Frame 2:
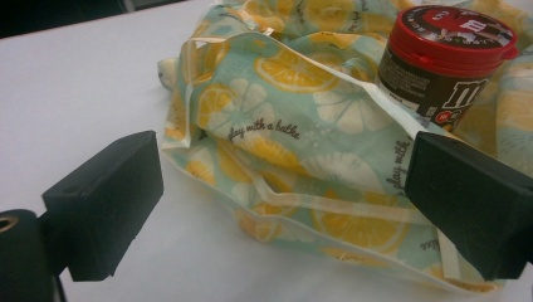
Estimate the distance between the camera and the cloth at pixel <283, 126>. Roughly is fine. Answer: About 14 cm.
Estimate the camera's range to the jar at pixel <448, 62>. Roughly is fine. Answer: Looks like 15 cm.
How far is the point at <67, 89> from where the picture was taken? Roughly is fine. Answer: Estimated at 24 cm.
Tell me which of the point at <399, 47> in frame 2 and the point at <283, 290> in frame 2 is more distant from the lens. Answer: I'd go with the point at <399, 47> in frame 2.
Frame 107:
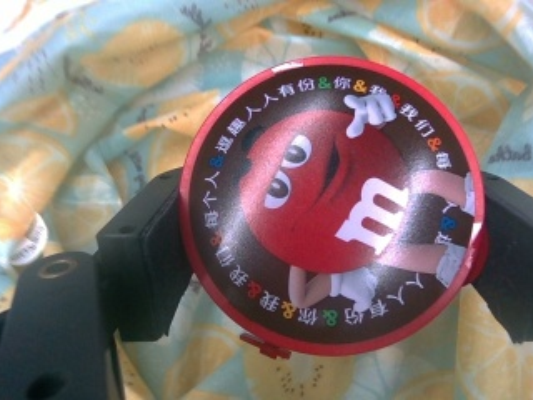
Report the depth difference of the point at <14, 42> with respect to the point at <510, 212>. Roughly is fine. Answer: 10 cm farther.
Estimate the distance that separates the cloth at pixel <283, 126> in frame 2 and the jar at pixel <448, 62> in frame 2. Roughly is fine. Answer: The distance is about 10 cm.
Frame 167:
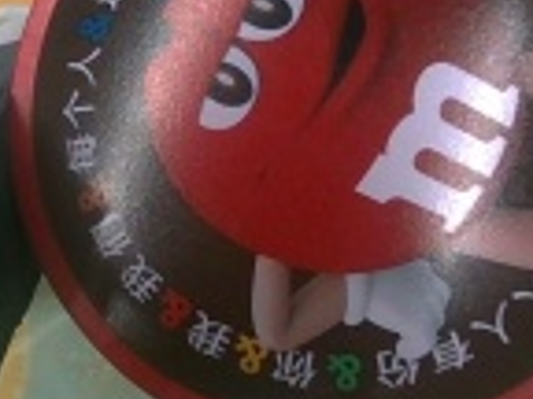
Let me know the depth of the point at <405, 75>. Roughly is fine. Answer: The camera is 9 cm from the point at <405, 75>.
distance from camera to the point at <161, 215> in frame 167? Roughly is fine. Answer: Its depth is about 9 cm.
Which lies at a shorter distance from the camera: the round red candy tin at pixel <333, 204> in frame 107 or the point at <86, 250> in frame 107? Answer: Closer: the round red candy tin at pixel <333, 204> in frame 107
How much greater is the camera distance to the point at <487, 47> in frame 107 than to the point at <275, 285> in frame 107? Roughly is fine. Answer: Something like 5 cm.
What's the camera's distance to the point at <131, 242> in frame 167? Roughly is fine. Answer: It's roughly 9 cm from the lens.
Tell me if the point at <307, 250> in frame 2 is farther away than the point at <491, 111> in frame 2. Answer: No
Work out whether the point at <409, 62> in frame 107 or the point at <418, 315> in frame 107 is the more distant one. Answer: The farther one is the point at <409, 62> in frame 107.
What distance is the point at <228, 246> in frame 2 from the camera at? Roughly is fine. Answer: 15 cm, roughly.
